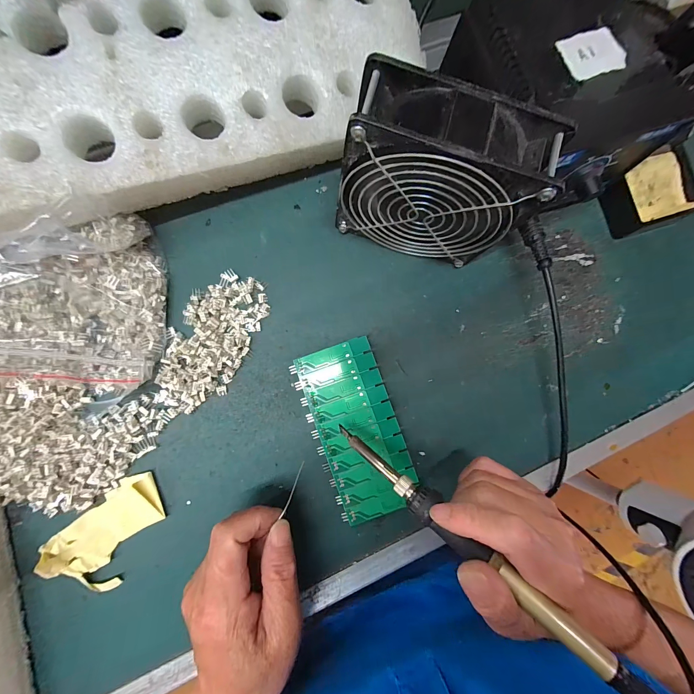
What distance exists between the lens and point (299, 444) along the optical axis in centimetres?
25.2

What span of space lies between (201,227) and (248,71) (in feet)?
0.372

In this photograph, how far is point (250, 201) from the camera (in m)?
0.268

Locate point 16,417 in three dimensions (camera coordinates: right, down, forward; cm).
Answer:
(-23.5, 5.1, 21.9)

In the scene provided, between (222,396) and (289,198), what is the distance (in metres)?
0.178

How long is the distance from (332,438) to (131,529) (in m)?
0.163

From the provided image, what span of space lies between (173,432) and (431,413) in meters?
0.211

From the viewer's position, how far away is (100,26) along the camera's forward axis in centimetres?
18.9

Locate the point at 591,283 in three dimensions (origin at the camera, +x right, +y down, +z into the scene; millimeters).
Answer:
(225, -58, 287)

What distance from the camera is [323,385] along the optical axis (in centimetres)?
25.2

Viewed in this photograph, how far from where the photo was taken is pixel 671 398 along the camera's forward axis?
28.4 centimetres

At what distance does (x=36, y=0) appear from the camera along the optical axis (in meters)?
0.180

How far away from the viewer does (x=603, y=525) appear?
1056mm

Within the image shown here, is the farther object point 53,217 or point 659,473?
point 659,473

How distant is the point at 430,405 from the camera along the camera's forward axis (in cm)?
26.8

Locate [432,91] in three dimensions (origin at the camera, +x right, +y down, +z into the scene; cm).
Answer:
(4.5, -13.4, 16.4)

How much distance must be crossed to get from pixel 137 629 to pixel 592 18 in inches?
21.36

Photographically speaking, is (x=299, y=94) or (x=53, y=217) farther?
(x=299, y=94)

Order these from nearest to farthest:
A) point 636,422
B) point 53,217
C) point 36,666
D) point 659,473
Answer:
point 53,217 < point 36,666 < point 636,422 < point 659,473

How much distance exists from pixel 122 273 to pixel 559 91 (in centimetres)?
32.7

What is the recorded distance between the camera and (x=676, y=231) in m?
0.289

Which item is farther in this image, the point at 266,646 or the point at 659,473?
the point at 659,473

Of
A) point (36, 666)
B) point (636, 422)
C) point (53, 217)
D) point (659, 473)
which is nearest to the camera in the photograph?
point (53, 217)
